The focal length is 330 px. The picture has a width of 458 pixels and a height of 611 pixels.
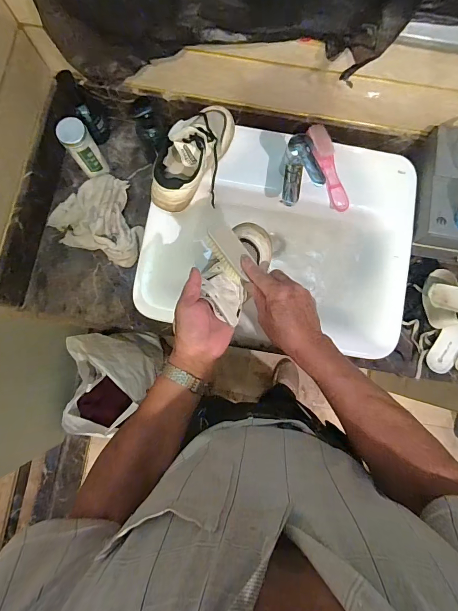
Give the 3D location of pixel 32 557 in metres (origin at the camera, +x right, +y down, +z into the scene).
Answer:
(-0.186, 0.239, 0.315)

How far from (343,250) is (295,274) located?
0.12m

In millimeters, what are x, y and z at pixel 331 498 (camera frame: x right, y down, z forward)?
(93, 174, 300)

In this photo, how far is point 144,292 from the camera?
68.9cm

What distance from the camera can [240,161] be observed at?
72.8cm

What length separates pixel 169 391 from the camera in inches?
17.36

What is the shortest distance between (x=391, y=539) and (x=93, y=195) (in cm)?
80.4

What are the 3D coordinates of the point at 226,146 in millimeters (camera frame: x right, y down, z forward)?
(-6, -329, 689)

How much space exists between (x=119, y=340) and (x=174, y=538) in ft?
3.72

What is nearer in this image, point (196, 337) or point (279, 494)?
point (279, 494)

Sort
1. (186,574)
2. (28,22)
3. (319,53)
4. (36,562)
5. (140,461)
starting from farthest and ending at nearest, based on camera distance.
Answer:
(28,22), (319,53), (140,461), (36,562), (186,574)

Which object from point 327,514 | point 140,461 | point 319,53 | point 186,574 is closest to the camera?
point 186,574

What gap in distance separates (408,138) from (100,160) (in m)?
0.69

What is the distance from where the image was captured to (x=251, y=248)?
54.4 centimetres

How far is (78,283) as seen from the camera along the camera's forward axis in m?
0.78

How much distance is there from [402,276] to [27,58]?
88.8cm

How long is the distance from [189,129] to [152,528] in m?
0.62

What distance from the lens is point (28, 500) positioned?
4.914ft

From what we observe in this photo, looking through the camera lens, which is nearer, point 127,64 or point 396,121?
point 127,64

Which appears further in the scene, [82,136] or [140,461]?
[82,136]

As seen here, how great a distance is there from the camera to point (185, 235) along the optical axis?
732mm

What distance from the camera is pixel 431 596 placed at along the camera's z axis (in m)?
0.22

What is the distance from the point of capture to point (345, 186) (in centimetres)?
70.0
